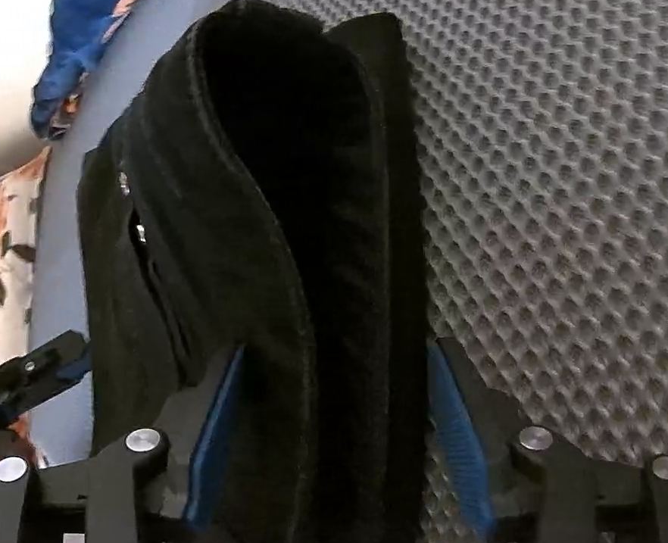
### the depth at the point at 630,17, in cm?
~8.7 cm.

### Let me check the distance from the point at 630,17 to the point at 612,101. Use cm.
~2.5 cm.

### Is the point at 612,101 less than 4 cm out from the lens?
Nope.

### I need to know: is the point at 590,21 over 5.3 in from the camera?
Nope.

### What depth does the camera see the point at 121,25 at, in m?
~0.501 m.

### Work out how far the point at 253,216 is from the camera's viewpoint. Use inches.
~4.0 in.

